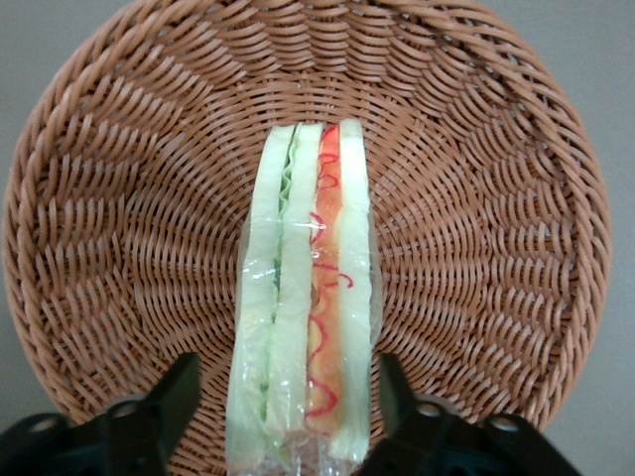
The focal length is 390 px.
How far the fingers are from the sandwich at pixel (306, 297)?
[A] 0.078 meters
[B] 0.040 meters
[B] 0.040 meters
